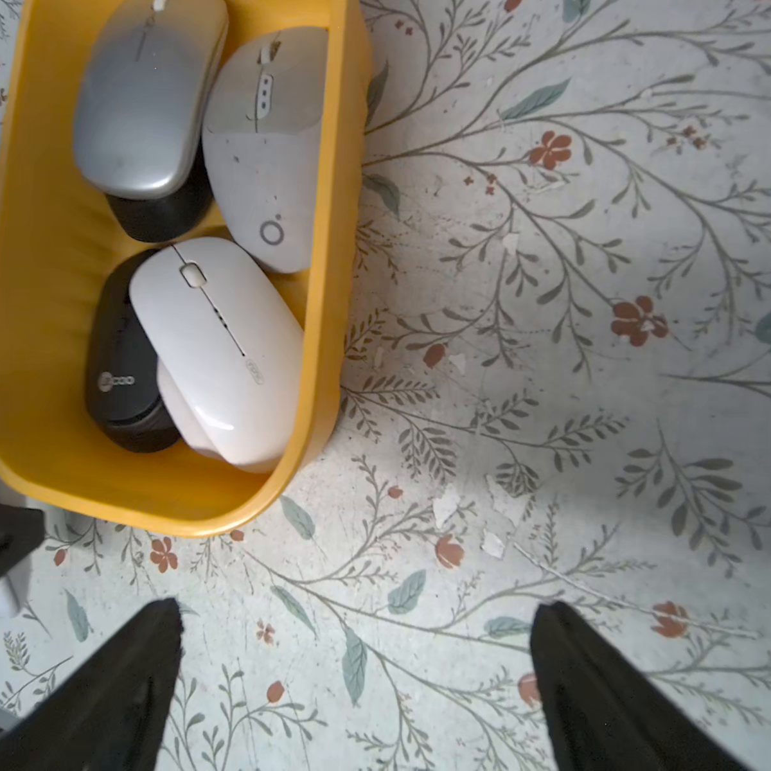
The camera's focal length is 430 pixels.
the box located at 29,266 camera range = 8.2 in.
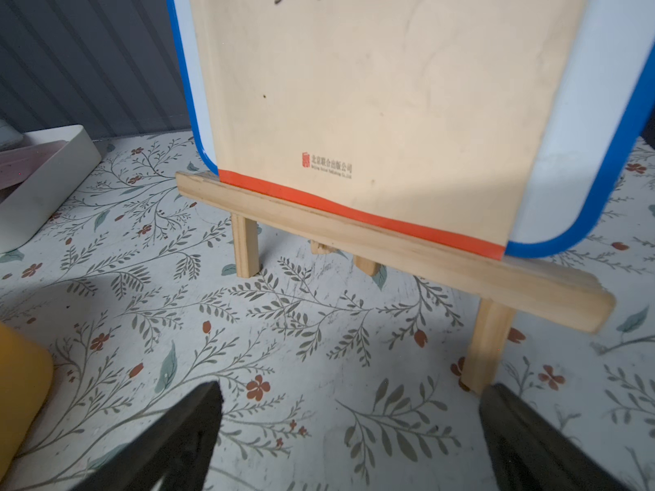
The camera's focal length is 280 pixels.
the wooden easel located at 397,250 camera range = 4.8 in.
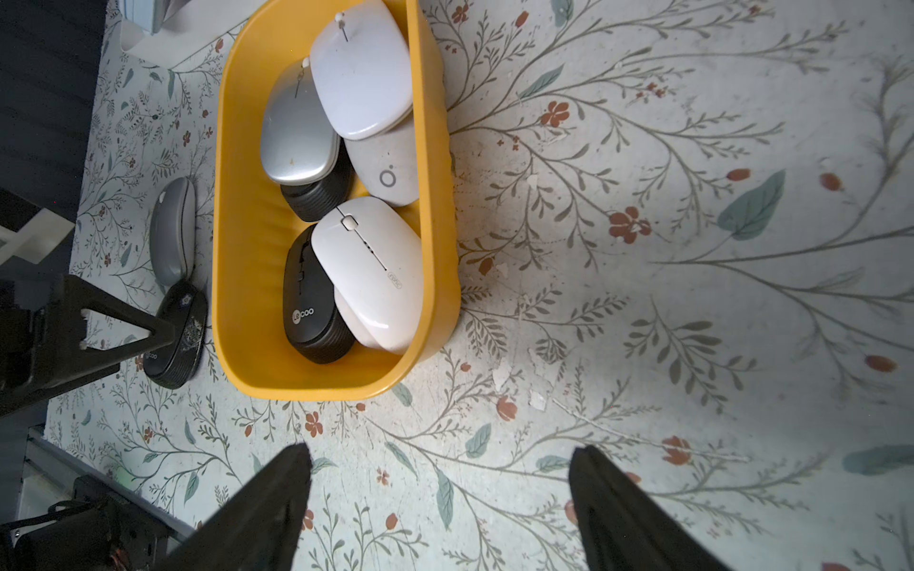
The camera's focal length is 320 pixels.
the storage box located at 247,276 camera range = 8.7 in.
